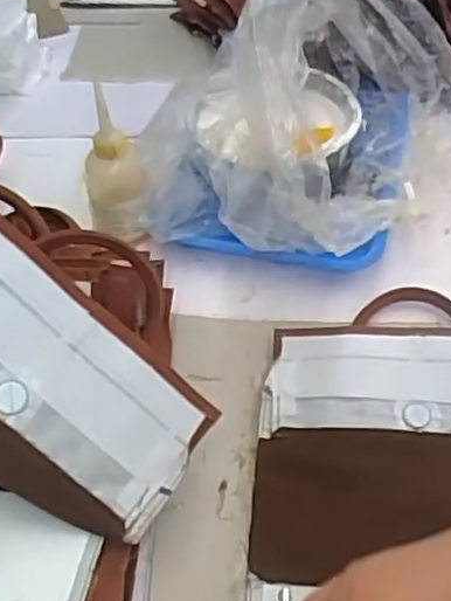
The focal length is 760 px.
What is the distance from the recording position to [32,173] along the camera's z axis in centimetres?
84.6

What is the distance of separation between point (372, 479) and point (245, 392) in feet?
0.425

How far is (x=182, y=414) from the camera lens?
52.4 cm

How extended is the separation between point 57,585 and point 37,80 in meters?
0.672

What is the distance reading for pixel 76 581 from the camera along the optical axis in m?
0.477

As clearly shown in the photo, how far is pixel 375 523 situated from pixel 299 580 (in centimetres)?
6.7

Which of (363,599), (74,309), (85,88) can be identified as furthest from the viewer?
(85,88)

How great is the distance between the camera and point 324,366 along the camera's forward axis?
634 millimetres

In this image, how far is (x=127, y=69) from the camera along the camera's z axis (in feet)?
3.239

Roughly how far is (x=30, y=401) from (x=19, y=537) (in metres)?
0.092

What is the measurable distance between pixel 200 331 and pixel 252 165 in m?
0.157

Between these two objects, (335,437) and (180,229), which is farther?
(180,229)

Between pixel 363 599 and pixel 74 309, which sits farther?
pixel 74 309

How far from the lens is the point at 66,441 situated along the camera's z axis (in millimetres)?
492

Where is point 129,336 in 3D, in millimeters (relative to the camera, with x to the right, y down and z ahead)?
(-65, 24, 511)

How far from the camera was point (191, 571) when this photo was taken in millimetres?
540

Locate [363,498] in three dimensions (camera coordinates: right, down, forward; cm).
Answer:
(10.0, 14.4, 55.7)

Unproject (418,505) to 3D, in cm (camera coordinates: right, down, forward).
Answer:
(13.7, 14.6, 54.6)

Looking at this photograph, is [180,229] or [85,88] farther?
[85,88]

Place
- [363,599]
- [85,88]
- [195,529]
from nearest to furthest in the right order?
[363,599], [195,529], [85,88]

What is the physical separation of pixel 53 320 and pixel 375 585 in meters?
0.256

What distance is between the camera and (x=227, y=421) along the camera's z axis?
0.616 meters

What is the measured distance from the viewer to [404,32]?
2.482 ft
